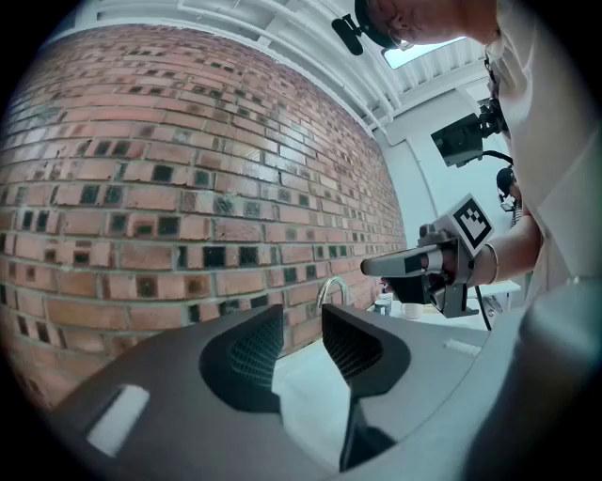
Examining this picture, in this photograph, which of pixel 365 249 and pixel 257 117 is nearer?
pixel 257 117

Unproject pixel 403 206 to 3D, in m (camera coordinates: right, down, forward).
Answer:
(1.108, -0.352, 1.357)

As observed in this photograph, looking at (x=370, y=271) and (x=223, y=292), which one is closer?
(x=370, y=271)

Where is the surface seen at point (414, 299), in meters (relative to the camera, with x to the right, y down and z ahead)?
(0.169, 0.093, 0.173)

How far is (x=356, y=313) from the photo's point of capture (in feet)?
0.293

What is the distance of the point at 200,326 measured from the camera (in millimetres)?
72

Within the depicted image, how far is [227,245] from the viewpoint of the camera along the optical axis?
0.301 m

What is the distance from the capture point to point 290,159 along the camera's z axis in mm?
474

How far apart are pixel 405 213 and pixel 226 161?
65.74 inches

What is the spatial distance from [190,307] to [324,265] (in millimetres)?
400

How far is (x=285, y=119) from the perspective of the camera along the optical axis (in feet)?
1.645

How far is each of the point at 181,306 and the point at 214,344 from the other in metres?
0.267

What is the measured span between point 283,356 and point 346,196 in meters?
0.691

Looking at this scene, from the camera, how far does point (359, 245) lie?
0.665 meters

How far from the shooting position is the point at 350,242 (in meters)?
0.613

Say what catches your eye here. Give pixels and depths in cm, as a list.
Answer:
- faucet (333, 281): 37.3 cm

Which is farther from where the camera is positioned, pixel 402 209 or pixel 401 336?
pixel 402 209

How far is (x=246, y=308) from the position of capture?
30.2 cm
